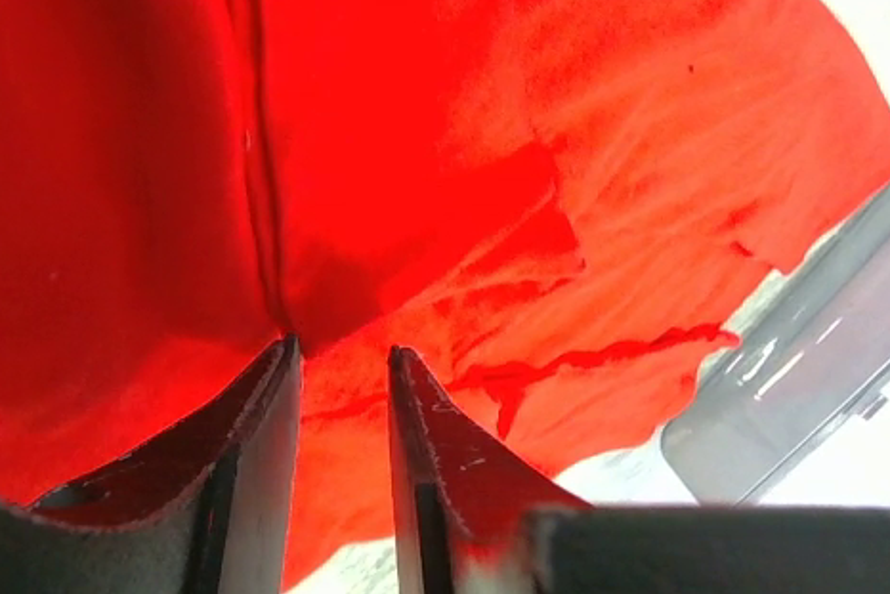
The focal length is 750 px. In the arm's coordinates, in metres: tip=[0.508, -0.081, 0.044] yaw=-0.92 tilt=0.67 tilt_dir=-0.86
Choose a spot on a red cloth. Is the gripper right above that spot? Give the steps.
Red cloth: pixel (463, 84)
Going straight down, the gripper lands at: (306, 317)
Gap right in the image ≈ 0.035 m
Gap up in the image ≈ 0.045 m
Image right, in the arm's axes = (cos(yaw), sin(yaw)) = (cos(-0.92), sin(-0.92)) = (0.606, -0.796)
Image up, in the arm's axes = (-sin(yaw), cos(yaw)) = (0.796, 0.606)
Move = gap right × image right + gap up × image up = 0.035 × (0.606, -0.796) + 0.045 × (0.796, 0.606) = (0.057, -0.001) m
New position = tip + move = (0.508, -0.081) + (0.057, -0.001) = (0.565, -0.082) m
Length of the move = √(0.057² + (-0.001)²) = 0.057 m
Lined up (within 0.02 m)? 0.057 ≥ 0.02, so no
